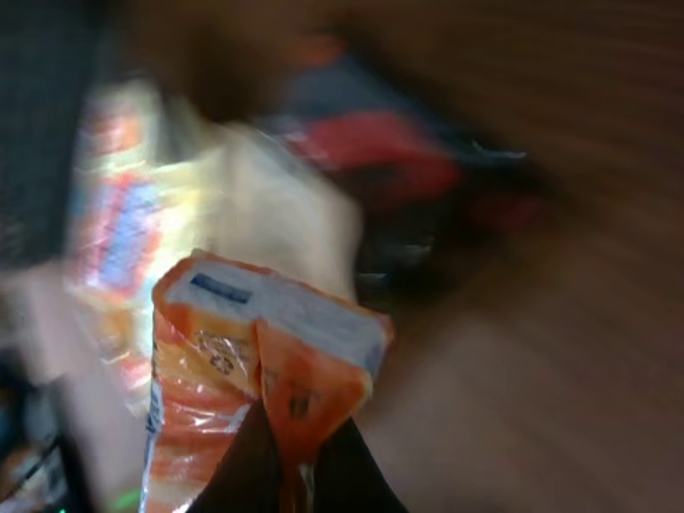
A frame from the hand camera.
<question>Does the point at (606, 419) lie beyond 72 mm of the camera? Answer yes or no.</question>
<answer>yes</answer>
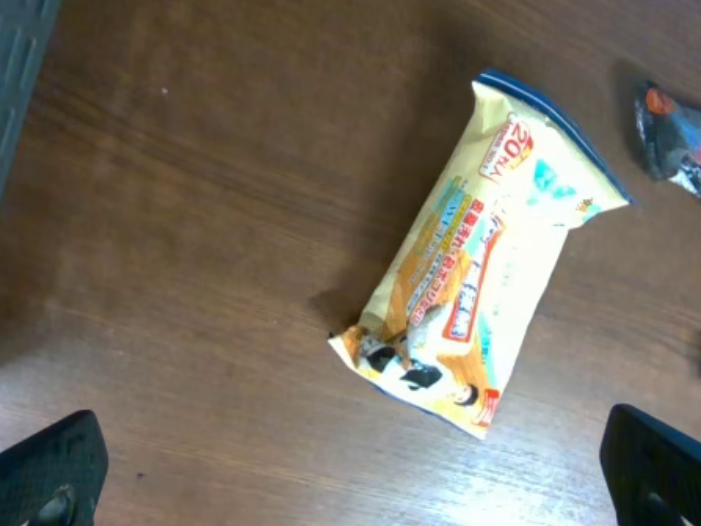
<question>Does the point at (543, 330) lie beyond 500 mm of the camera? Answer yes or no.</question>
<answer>no</answer>
